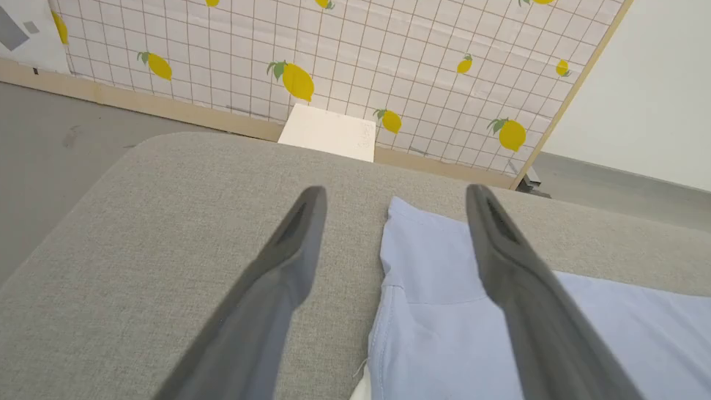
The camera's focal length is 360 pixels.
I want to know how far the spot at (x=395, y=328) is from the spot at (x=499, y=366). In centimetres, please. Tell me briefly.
Straight line: 8.4 cm.
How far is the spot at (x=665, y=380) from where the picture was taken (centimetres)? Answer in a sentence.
It's about 30.4 cm away.
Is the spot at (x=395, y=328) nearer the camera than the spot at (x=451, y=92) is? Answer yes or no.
Yes
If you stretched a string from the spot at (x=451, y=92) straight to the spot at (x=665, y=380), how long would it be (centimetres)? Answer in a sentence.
It comes to 67.8 cm.
